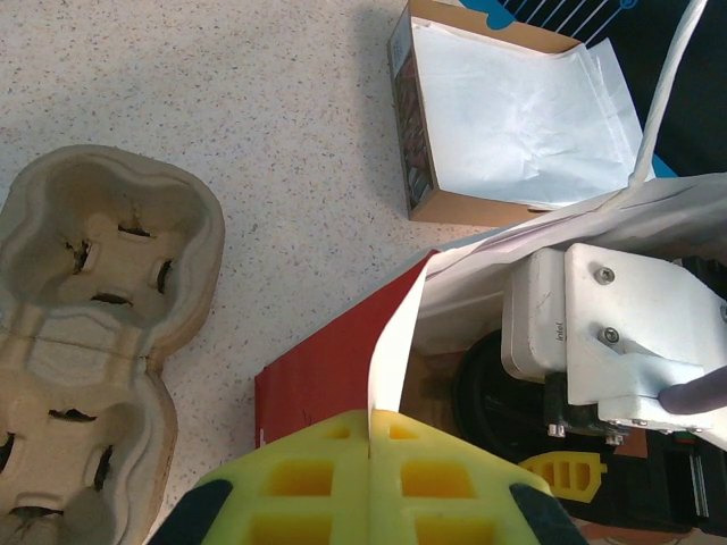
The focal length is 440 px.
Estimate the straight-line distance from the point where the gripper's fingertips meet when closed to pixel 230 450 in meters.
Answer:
0.240

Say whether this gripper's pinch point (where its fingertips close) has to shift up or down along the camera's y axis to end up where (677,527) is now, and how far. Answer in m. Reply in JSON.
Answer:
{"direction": "down", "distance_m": 0.049}

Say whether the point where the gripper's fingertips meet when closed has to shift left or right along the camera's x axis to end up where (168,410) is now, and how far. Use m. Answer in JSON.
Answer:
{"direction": "left", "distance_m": 0.098}

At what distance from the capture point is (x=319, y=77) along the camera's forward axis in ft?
1.394

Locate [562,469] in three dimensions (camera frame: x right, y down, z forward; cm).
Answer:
(8.2, 8.1, 18.0)

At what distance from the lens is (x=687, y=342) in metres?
0.134

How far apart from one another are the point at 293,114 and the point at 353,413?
0.364m

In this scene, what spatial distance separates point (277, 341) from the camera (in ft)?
1.087

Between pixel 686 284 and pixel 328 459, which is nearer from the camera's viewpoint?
pixel 328 459

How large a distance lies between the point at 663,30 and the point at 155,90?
1.738ft

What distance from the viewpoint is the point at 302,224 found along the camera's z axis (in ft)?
1.211

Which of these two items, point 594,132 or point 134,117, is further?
point 594,132

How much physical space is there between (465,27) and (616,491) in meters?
0.443

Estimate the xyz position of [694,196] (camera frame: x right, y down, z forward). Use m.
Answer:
(0.101, -0.023, 0.133)

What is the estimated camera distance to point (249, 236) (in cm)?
35.1

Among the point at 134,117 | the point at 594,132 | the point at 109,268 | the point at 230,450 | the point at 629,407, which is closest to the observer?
the point at 629,407

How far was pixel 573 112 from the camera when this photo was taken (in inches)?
17.81

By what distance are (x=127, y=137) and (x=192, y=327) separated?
196mm

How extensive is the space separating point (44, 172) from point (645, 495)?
30.2 cm

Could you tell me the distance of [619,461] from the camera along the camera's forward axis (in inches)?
6.29

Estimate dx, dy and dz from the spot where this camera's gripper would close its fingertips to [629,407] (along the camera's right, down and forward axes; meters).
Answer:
(0.071, 0.002, 0.026)

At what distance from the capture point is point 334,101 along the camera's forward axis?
42.1cm

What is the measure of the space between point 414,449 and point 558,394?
0.079 m

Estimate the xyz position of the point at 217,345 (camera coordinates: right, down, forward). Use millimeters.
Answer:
(-105, 53, 316)

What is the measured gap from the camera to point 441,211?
389 millimetres

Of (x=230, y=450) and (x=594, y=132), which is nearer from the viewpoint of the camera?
(x=230, y=450)

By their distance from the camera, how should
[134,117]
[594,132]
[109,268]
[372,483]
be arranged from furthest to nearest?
[594,132] → [134,117] → [109,268] → [372,483]
